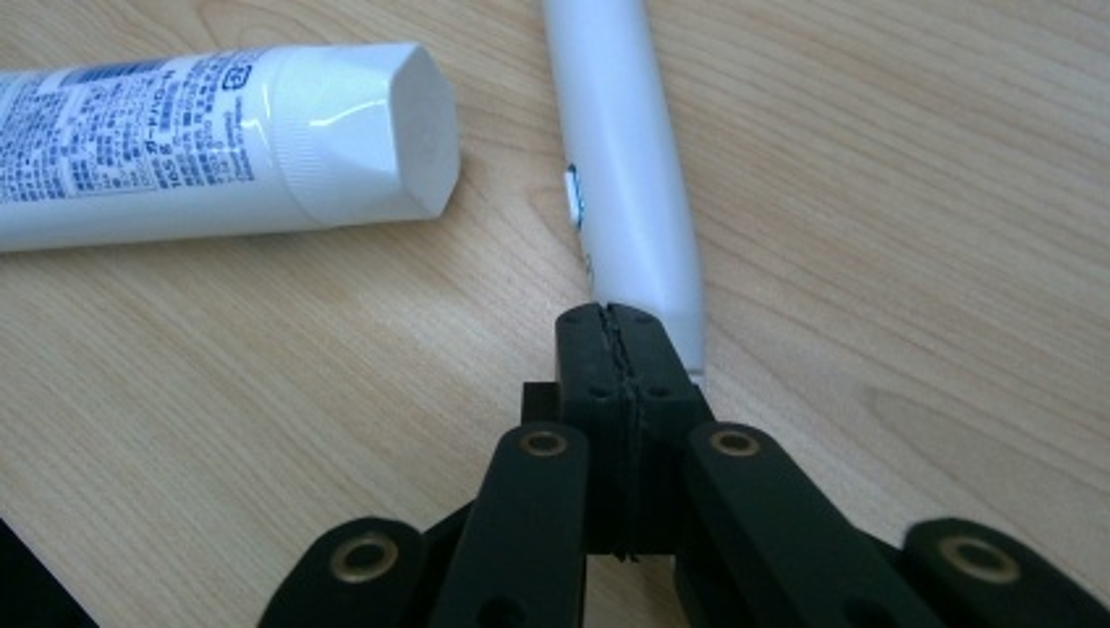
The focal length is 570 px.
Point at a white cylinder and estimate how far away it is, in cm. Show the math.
Position in the image: (294, 137)
Edges: (219, 54), (232, 234)
Span in pixels = sqrt((232 - 219)^2 + (234 - 54)^2) = 180 px
Physical span ≈ 3.8 cm
Depth = focal length * physical span / span in pixels = 570 * 3.8 / 180 = 12.0 cm
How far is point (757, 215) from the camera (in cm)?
13.5
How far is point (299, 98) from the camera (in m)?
0.110
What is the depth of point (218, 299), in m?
0.141
